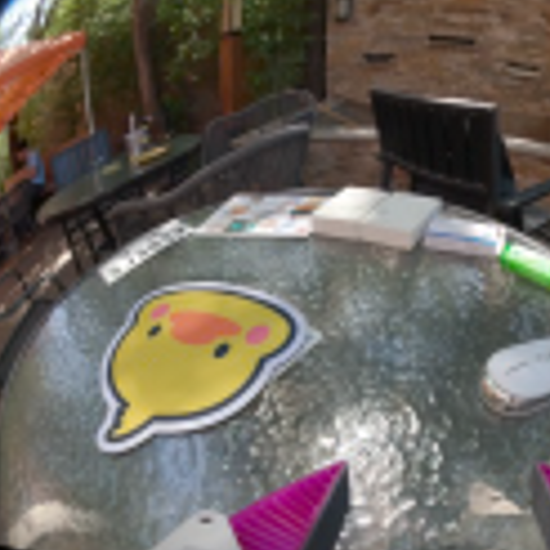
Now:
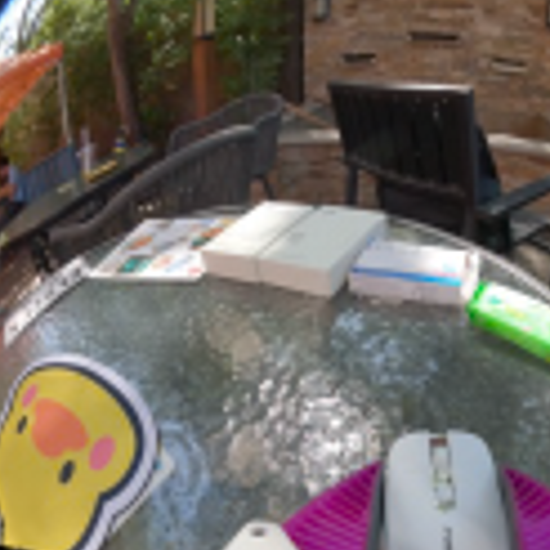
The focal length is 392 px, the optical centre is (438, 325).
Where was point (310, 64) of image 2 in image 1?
[332, 63]
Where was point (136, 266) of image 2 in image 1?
[242, 226]
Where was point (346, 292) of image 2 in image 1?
[420, 247]
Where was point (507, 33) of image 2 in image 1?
[521, 38]
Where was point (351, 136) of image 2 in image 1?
[389, 137]
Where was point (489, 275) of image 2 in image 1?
[512, 241]
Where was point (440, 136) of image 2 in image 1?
[468, 142]
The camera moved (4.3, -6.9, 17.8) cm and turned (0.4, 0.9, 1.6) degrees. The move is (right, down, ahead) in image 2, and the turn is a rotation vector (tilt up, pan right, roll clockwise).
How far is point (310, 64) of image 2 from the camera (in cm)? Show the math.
Same point in image 1: (332, 63)
Lens distortion: too large to triangulate
Estimated depth ≈ 310.6 cm
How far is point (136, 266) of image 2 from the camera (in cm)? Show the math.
Same point in image 1: (242, 226)
Lens distortion: too large to triangulate
Estimated depth ≈ 35.1 cm
